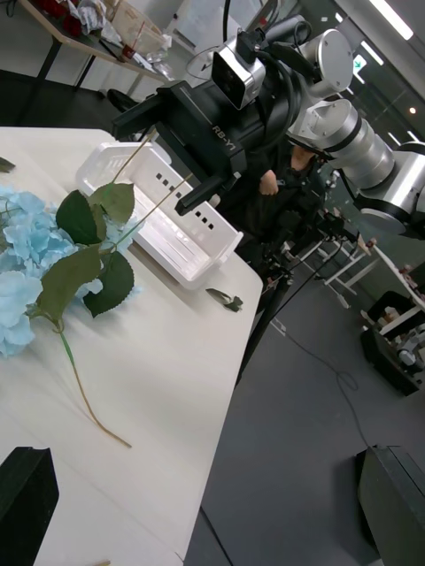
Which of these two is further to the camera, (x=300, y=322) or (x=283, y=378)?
(x=300, y=322)

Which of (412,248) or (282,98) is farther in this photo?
(412,248)

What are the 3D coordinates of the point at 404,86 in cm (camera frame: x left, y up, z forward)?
(-215.8, 220.4, 382.8)

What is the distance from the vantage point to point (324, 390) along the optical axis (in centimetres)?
262.8

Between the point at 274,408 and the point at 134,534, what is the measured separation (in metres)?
1.810

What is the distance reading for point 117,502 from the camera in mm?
399

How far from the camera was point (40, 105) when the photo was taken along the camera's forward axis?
8.379ft

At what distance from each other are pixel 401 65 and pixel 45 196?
14.884ft

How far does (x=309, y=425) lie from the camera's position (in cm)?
218.1

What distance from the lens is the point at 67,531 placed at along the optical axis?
0.348m

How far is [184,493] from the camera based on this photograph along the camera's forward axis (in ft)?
1.521

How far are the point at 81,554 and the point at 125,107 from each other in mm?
2565

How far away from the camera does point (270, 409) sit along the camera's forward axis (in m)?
2.040

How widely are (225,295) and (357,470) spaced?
1940 mm

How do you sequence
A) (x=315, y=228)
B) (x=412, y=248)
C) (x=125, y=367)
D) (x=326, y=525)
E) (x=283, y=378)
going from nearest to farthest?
(x=125, y=367)
(x=315, y=228)
(x=326, y=525)
(x=283, y=378)
(x=412, y=248)

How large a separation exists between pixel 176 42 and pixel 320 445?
3.895 m

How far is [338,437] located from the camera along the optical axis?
2308 millimetres

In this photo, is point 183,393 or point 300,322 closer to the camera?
point 183,393

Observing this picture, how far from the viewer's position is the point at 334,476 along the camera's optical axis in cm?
199.6

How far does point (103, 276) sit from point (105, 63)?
360.9cm

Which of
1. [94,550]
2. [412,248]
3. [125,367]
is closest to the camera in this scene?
[94,550]

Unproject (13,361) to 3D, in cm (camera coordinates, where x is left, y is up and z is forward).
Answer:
(24.3, -9.7, 42.5)

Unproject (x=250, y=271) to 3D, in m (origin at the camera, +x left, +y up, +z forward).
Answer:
(-0.131, 0.037, 1.157)
